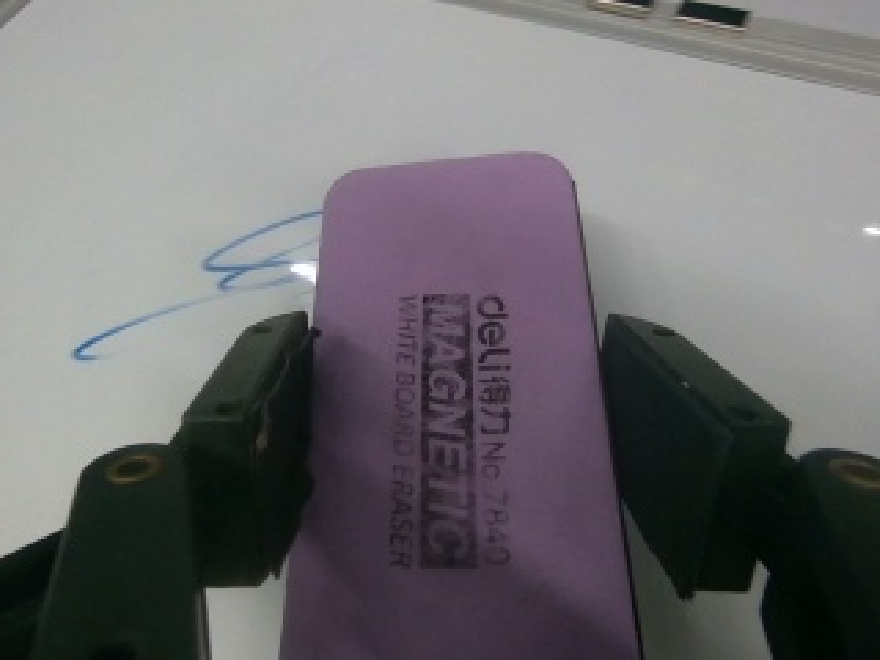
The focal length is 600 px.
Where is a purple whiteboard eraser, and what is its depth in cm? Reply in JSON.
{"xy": [457, 565], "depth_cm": 7.7}
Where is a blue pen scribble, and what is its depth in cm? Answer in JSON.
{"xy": [232, 262], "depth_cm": 15.6}
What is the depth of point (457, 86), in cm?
17.0
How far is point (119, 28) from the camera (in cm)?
21.2
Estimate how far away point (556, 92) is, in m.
0.163
